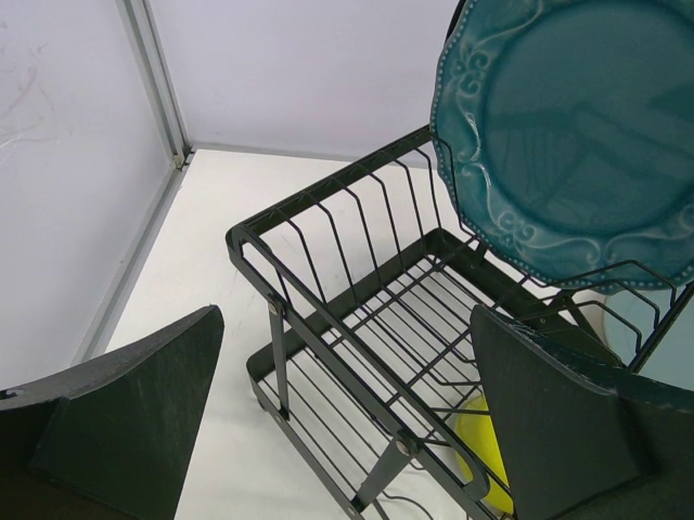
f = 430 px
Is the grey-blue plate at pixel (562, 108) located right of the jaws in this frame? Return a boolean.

true

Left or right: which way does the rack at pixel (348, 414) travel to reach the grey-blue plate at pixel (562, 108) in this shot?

right

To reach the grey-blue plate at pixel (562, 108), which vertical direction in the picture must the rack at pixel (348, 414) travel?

up

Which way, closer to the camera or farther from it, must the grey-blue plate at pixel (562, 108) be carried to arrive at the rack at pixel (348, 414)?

farther

